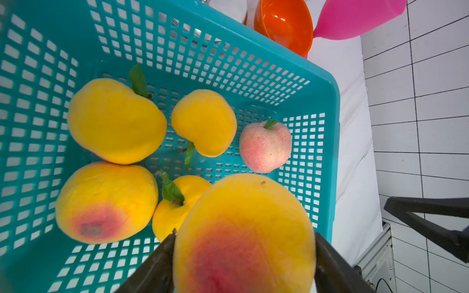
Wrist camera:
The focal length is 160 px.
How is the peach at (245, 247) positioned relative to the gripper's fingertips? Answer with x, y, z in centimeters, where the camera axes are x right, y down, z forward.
0.2, -1.4, -3.2
